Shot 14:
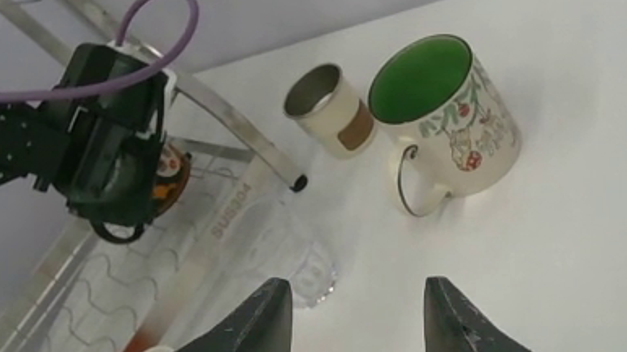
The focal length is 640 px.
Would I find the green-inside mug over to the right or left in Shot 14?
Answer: right
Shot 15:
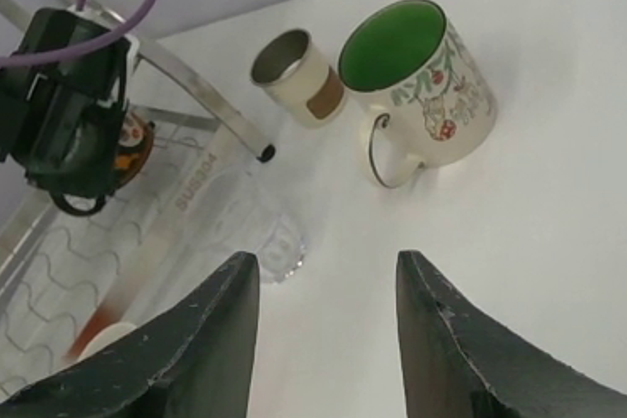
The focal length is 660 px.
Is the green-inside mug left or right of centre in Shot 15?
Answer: right
